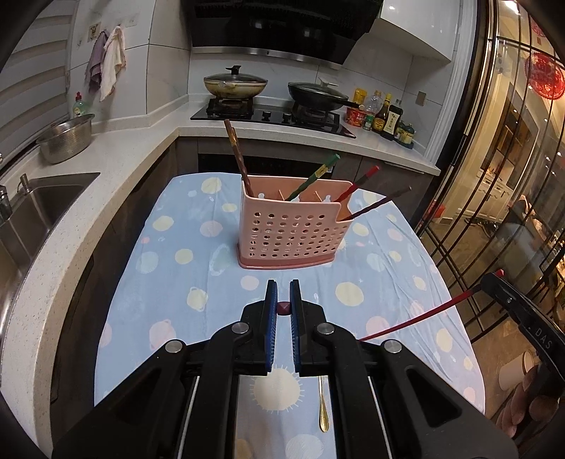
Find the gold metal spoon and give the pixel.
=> (322, 409)
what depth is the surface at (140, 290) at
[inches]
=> About 11.2 inches
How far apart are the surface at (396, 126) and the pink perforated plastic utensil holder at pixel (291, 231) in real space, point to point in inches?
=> About 46.5 inches
